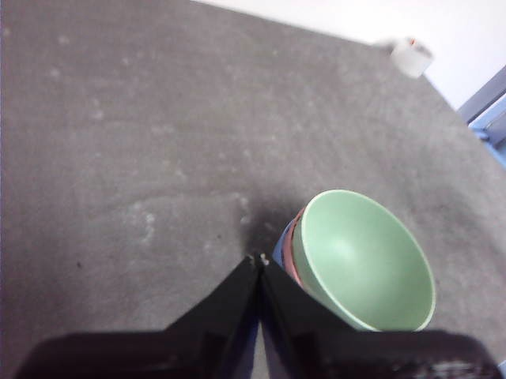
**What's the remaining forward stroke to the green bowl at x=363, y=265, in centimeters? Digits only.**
24.7

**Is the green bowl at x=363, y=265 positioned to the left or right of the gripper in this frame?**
right

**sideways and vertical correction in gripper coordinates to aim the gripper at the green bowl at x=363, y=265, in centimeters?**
right by 12.1, down by 15.8

